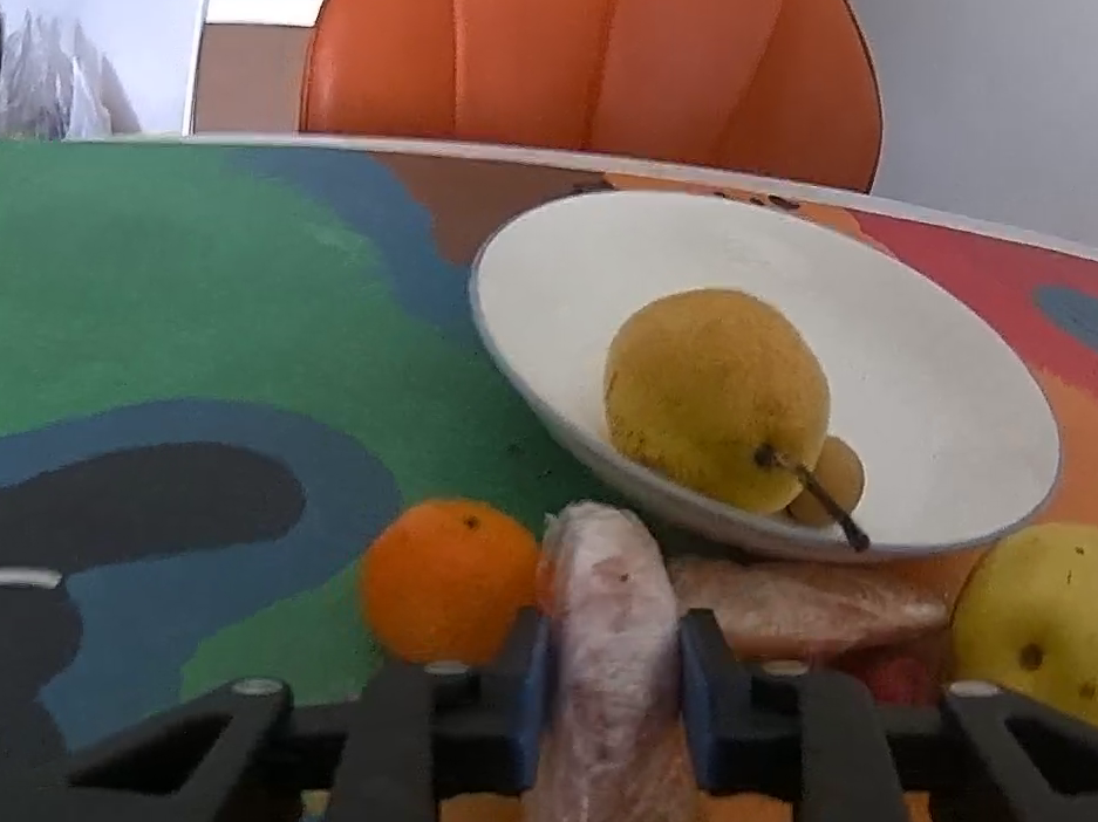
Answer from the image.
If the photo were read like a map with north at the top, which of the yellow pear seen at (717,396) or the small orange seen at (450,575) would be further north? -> the yellow pear
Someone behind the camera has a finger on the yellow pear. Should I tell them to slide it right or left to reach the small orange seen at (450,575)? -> left
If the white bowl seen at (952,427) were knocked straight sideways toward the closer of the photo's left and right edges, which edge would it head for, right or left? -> right
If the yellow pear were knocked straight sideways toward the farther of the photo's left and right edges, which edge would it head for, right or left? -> left
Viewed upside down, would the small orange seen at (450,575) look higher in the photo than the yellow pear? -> yes
